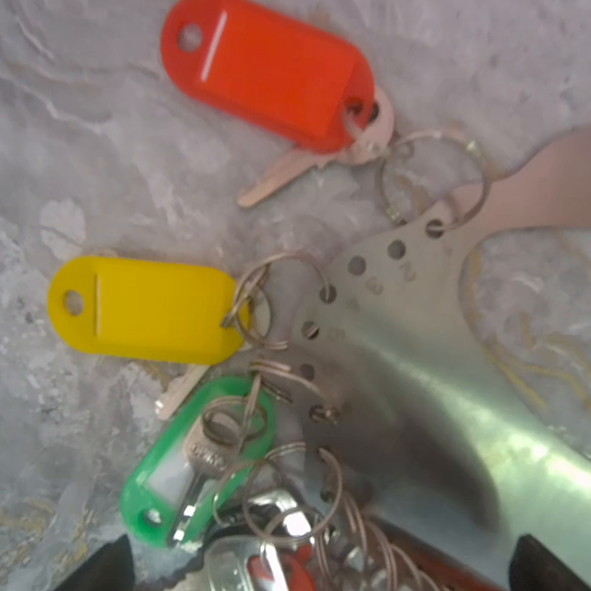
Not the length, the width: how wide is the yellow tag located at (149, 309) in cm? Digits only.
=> 2.2
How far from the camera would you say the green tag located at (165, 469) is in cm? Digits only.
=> 10.5
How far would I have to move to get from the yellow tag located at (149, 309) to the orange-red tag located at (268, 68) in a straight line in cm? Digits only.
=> 5.7
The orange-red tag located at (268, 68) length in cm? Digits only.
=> 4.9
